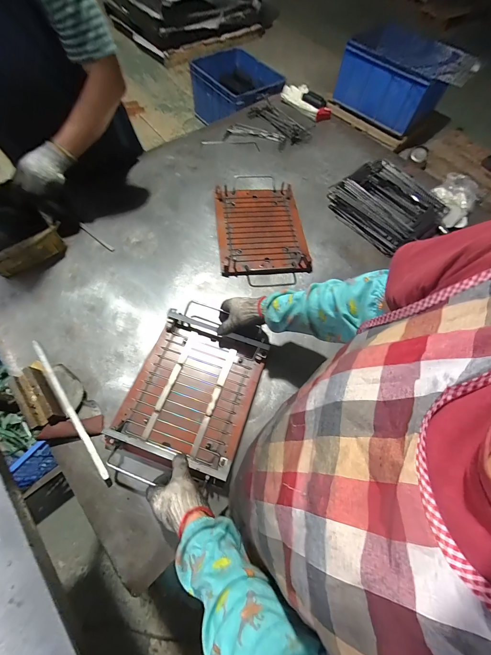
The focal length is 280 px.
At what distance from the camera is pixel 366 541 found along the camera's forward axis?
0.170 meters

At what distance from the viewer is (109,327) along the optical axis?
64.4 cm

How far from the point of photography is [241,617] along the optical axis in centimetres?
27.4

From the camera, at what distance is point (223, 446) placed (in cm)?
52.8

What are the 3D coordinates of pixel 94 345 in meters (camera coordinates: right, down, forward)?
(-0.341, 0.041, 0.622)

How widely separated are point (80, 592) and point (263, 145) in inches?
66.93

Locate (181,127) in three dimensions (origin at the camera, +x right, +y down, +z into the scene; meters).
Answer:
(-0.497, -1.546, 2.124)

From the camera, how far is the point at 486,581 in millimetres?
130

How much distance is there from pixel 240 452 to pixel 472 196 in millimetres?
1061

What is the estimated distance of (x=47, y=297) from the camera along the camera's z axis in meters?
0.670

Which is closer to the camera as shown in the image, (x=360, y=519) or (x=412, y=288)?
(x=360, y=519)

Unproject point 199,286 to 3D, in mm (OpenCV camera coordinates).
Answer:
(-117, -104, 696)

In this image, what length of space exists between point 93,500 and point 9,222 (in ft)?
2.215

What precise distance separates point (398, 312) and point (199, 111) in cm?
250.3

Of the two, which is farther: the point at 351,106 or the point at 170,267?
the point at 351,106

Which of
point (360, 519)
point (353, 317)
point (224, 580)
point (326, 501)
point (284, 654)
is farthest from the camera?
point (353, 317)

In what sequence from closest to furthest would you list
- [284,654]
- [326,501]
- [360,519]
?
[360,519], [326,501], [284,654]

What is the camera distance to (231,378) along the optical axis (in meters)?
0.589

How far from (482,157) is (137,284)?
2676 millimetres

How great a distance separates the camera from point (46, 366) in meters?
0.595

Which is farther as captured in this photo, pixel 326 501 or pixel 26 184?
pixel 26 184

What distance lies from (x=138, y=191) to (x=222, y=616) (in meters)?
0.960

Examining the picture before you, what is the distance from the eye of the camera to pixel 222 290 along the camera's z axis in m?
0.700
